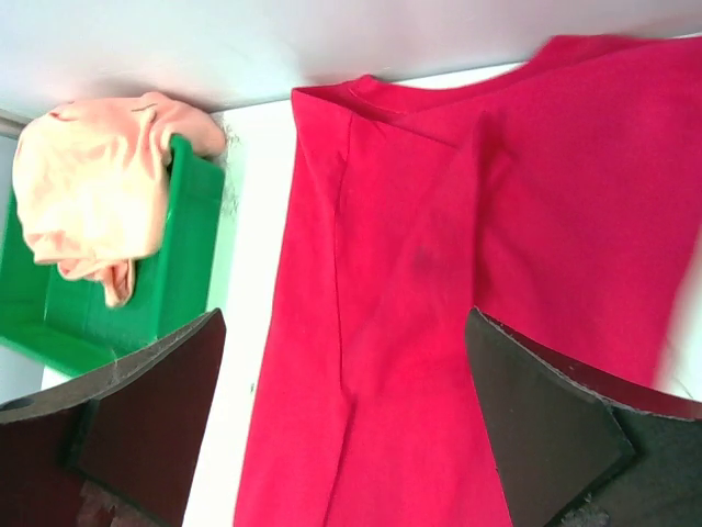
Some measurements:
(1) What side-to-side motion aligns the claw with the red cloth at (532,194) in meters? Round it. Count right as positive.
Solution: 0.12
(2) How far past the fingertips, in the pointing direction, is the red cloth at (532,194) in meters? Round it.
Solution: 0.13
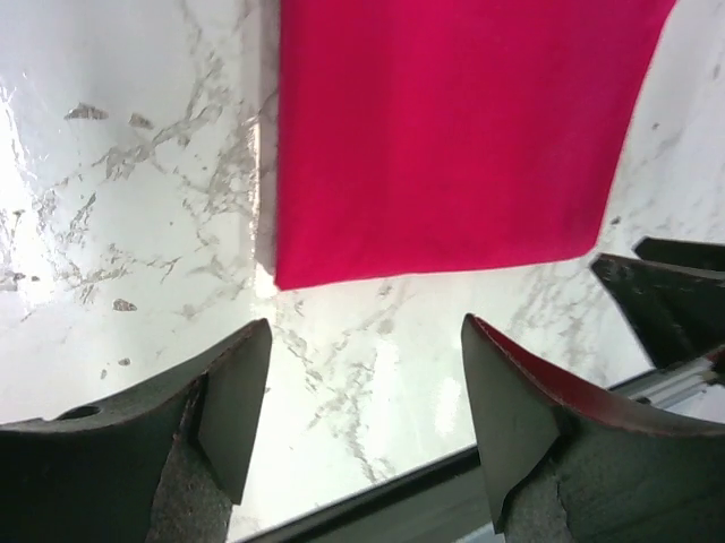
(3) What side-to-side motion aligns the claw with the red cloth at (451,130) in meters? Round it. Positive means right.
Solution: 0.05
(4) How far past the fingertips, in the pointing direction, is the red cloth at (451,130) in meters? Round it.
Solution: 0.16
